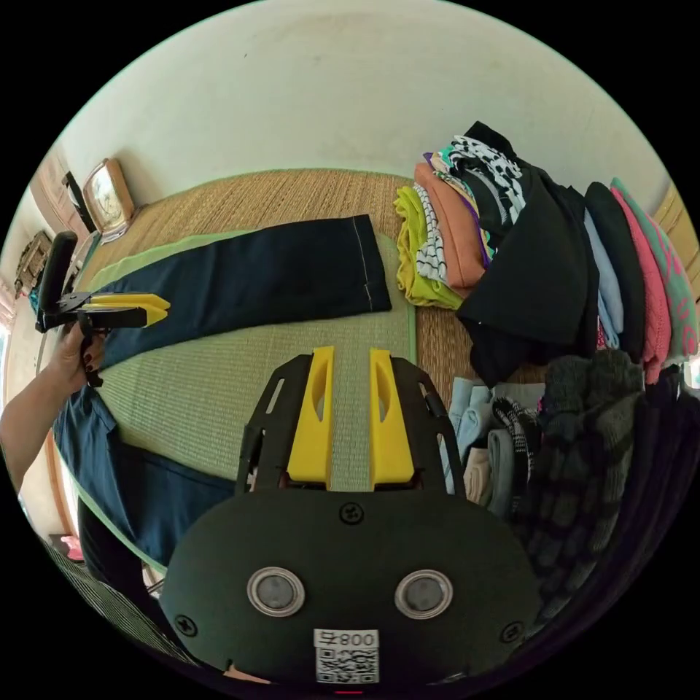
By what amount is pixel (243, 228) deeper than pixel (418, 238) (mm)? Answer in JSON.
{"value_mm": 54}
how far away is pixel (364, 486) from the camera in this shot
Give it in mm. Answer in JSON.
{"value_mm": 189}
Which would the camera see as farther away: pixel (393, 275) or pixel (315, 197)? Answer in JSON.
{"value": "pixel (315, 197)"}
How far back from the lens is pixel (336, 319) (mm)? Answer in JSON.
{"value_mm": 246}
